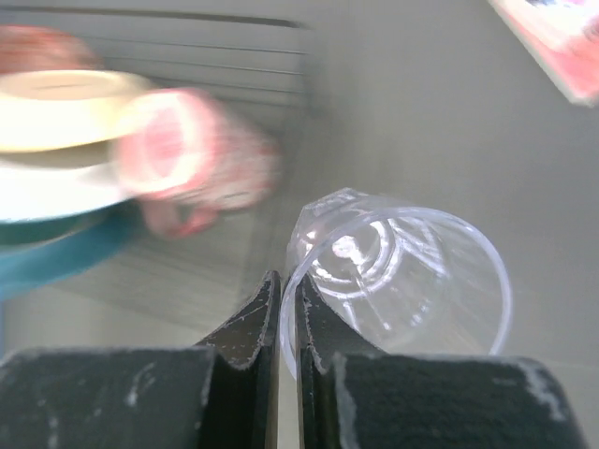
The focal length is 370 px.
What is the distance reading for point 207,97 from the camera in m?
0.452

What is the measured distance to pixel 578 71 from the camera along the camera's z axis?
31.8 cm

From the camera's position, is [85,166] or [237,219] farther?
[237,219]

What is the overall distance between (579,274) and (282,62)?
365 millimetres

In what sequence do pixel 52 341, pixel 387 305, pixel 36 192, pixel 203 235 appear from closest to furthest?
pixel 387 305, pixel 36 192, pixel 203 235, pixel 52 341

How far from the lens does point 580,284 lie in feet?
1.014

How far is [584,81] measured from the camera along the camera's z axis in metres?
0.316

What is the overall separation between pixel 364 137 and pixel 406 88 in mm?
65

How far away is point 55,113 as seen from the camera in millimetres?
307

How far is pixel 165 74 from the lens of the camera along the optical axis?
476mm

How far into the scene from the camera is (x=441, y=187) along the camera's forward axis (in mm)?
354

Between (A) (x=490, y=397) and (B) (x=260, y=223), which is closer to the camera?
(A) (x=490, y=397)

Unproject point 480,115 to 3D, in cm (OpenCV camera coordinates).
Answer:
(17.3, -10.7, 34.7)

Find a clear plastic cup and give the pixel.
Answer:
(412, 271)

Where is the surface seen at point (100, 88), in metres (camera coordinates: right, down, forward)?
(-0.192, -0.134, 0.350)

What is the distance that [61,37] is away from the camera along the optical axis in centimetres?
42.1

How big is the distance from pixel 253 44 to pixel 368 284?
357 mm

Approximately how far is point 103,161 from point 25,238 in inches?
3.89
